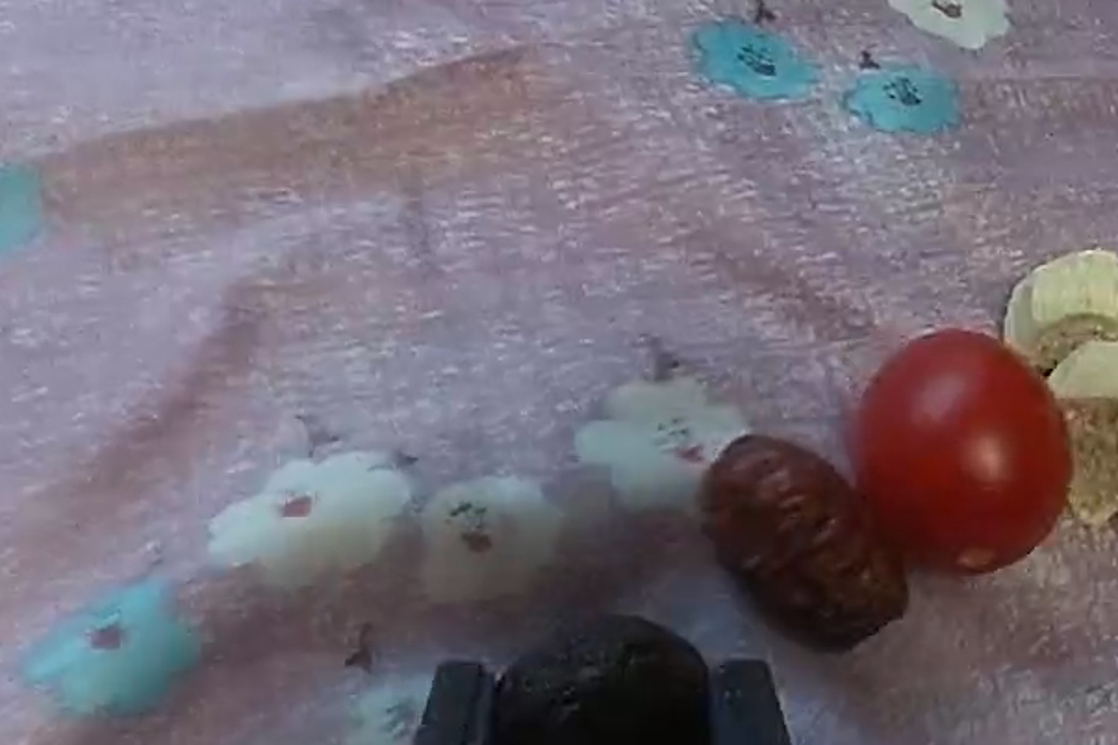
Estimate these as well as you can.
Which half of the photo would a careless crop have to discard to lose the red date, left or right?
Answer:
right
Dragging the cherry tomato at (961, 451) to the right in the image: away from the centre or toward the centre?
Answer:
away from the centre
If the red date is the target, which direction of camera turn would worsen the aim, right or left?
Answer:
left
